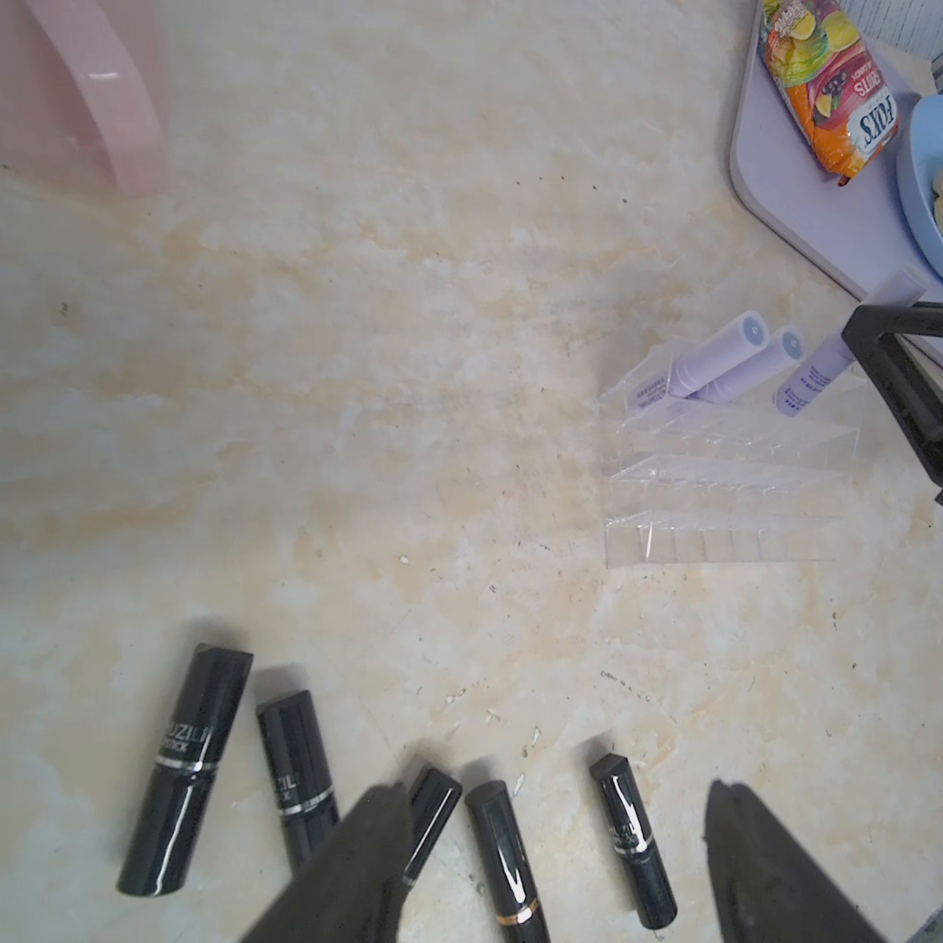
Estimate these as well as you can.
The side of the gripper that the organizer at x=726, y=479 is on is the right.
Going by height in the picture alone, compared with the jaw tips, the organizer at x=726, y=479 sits higher.
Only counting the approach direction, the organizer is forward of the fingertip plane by 0.25 metres.
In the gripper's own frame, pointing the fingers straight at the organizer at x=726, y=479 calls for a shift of 0.12 metres to the right and 0.05 metres down.
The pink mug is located 0.20 metres from the end effector's fingertips.
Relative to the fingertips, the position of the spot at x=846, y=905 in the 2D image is lower.
